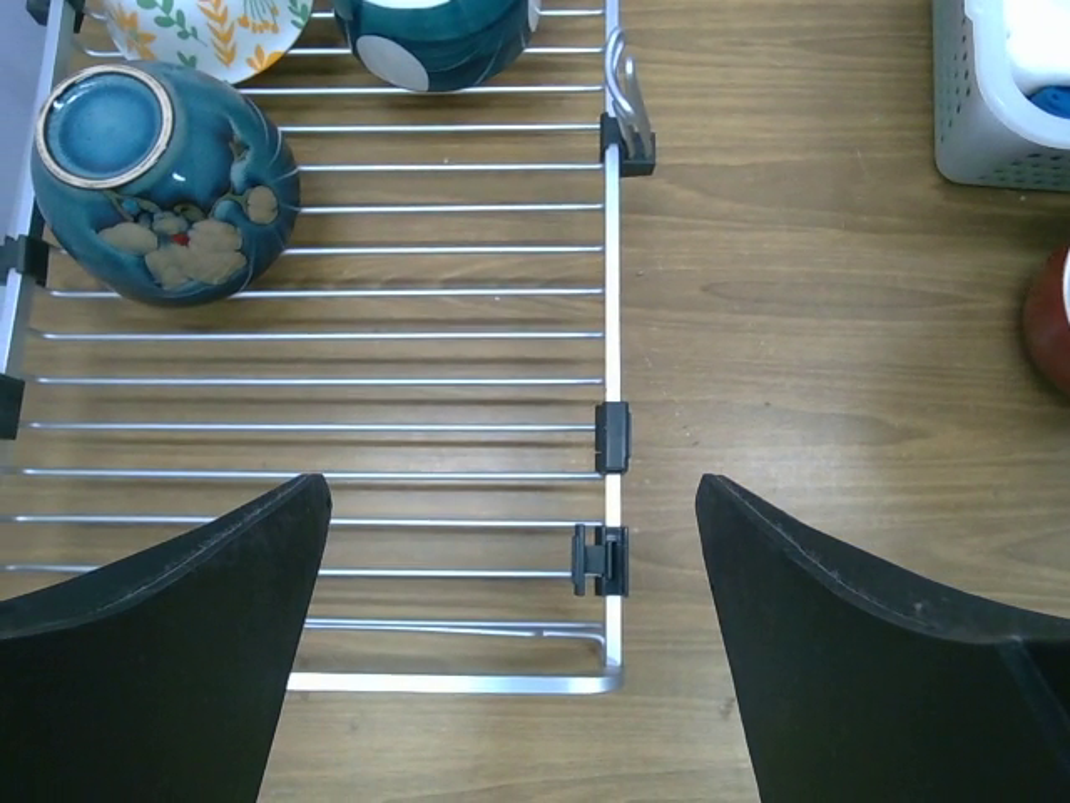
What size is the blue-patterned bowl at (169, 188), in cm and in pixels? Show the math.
Physical size ≈ 11.1 cm
Edges: (165, 64), (165, 305)
Size in pixels = 305 - 64 = 241 px
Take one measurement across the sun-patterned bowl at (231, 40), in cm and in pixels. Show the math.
Physical size ≈ 9.7 cm
Edges: (114, 41), (295, 41)
Size in pixels = 295 - 114 = 181 px
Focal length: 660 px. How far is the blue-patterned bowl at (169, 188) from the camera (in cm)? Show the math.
Depth = focal length × physical size / size in pixels = 660 × 11.1 / 241 = 30.4 cm
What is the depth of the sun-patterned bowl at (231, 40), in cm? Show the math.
Depth = focal length × physical size / size in pixels = 660 × 9.7 / 181 = 35.4 cm
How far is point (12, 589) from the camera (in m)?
0.359
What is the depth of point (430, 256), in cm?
38.9
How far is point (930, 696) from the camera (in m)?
0.062
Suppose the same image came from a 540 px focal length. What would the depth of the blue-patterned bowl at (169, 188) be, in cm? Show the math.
Depth = focal length × physical size / size in pixels = 540 × 11.1 / 241 = 24.9 cm
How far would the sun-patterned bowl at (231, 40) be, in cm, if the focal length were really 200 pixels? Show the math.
Depth = focal length × physical size / size in pixels = 200 × 9.7 / 181 = 10.7 cm
